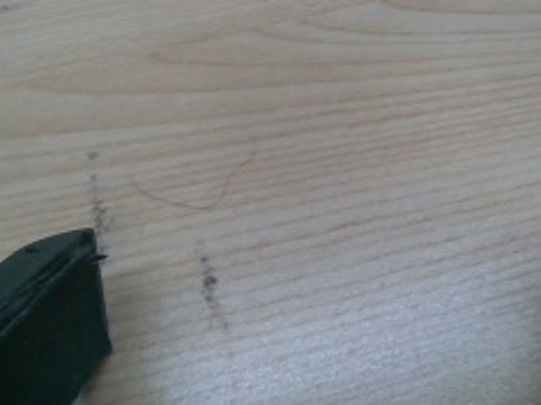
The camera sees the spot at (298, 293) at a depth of 100 millimeters.
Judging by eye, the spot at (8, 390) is 62 millimeters from the camera.
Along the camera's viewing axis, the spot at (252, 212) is 109 millimeters out.
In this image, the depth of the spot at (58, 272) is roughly 73 millimeters.
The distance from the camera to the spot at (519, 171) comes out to 110 millimeters.
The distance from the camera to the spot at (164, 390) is 93 millimeters.
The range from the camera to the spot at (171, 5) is 140 millimeters.
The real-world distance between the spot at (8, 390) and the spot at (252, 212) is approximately 59 millimeters.
